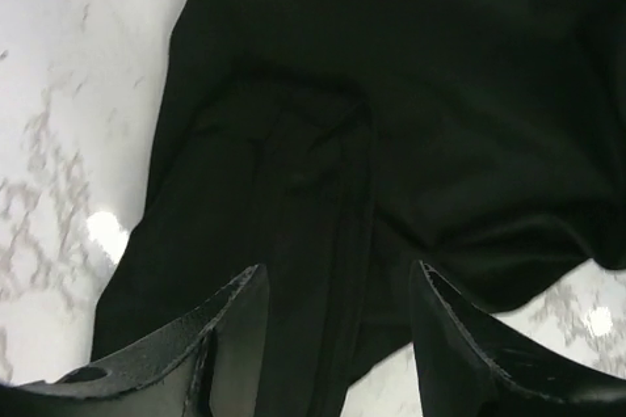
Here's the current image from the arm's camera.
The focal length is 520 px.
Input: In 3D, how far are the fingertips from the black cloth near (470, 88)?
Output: Approximately 15.6 centimetres.
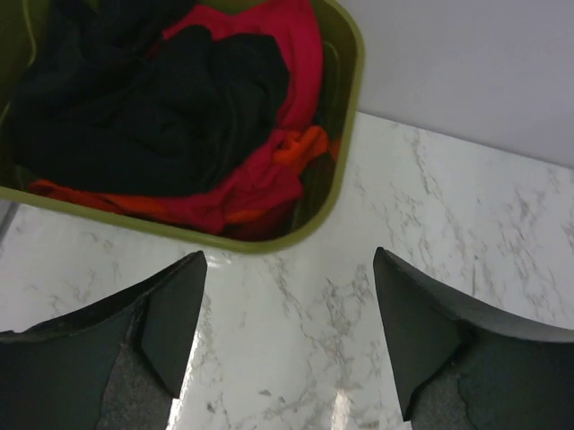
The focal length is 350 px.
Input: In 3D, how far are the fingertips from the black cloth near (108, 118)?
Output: Approximately 26.1 centimetres.
